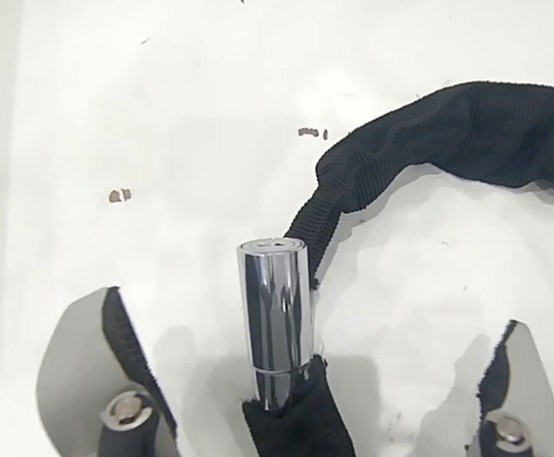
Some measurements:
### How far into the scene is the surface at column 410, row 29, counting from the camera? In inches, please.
7.3

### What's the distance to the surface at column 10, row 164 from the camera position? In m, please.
0.193

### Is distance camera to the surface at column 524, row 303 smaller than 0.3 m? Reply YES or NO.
YES.

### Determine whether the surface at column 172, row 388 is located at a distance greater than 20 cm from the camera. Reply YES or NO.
NO.

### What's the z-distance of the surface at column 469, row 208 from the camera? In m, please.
0.148

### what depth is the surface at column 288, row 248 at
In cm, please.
10.8

